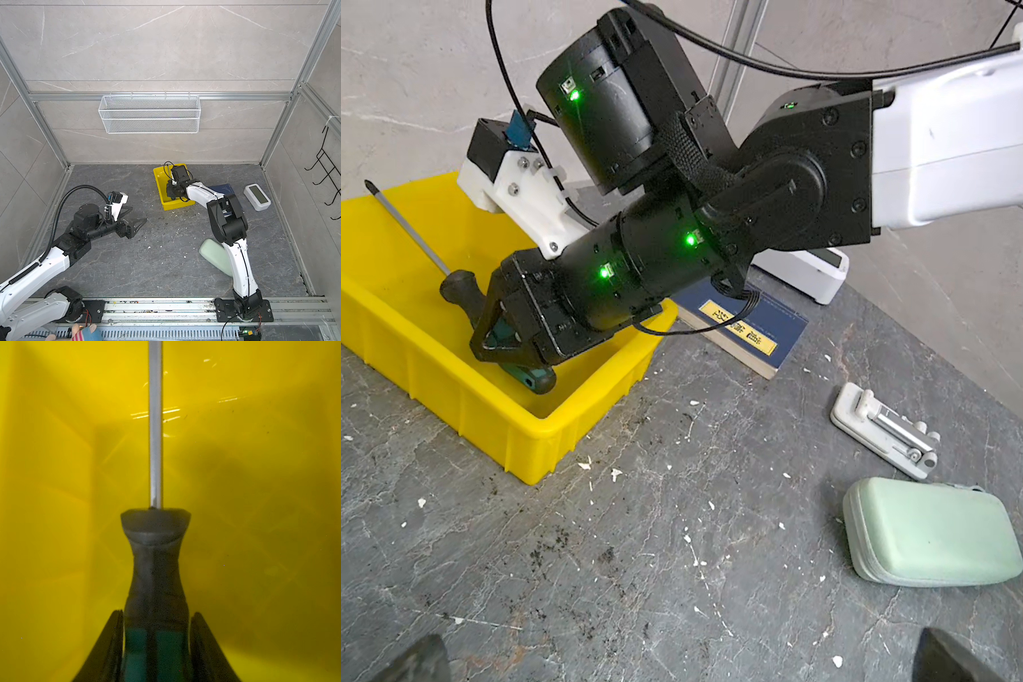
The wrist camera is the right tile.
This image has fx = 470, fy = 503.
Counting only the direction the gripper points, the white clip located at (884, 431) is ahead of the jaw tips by 35.7 centimeters.
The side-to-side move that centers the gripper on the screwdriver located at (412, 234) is 22.4 centimeters left.
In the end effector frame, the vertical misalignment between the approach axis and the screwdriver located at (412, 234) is 2.6 centimeters up.
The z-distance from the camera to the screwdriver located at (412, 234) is 39.6 centimeters.
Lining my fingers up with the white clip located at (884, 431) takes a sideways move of 21.4 centimeters right.
